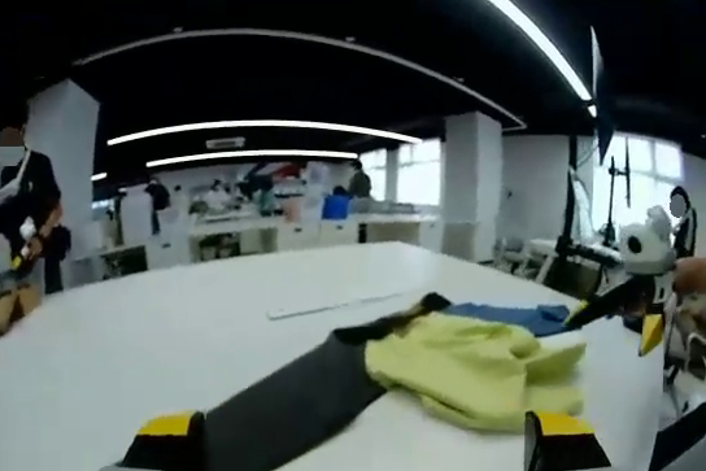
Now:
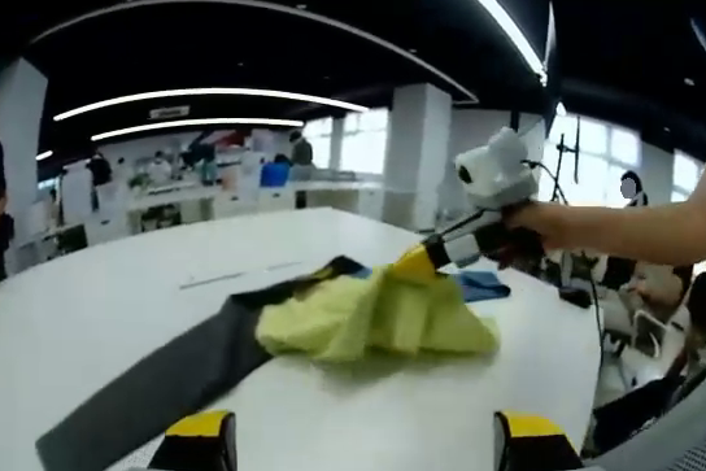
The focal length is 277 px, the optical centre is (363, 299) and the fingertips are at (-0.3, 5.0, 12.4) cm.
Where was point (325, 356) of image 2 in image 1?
[432, 390]
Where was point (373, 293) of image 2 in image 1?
[471, 331]
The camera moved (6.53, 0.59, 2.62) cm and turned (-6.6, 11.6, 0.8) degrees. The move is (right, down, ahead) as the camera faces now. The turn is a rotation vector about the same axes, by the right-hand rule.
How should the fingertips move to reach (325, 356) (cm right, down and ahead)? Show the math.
In image 1: (432, 390)
Lens distortion: too large to triangulate
Depth ≈ 27.9 cm
Right of the camera ≈ -4.0 cm
Down from the camera ≈ 5.8 cm
Offset = (right, down, depth) − fingertips = (-4.0, 5.8, 27.9) − (-0.3, 5.0, 12.4) = (-3.7, 0.8, 15.5) cm
Between the fingers? no
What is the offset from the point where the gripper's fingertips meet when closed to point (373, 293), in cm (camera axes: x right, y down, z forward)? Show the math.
In image 1: (471, 331)
Lens distortion: too large to triangulate
Depth ≈ 28.6 cm
Right of the camera = (x − centre x) × depth ÷ focal length = (373 − 363) × 28.6 ÷ 277 = 1.0 cm
Down from the camera = (y − centre y) × depth ÷ focal length = (293 − 299) × 28.6 ÷ 277 = -0.6 cm
Offset = (right, down, depth) − fingertips = (1.0, -0.6, 28.6) − (-0.3, 5.0, 12.4) = (1.3, -5.6, 16.2) cm
Between the fingers? no
